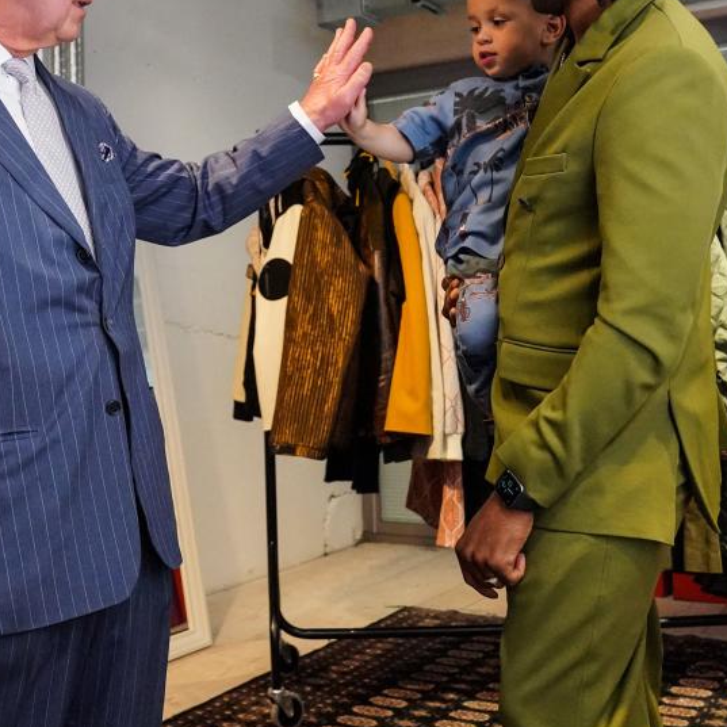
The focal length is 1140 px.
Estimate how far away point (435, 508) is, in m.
2.934
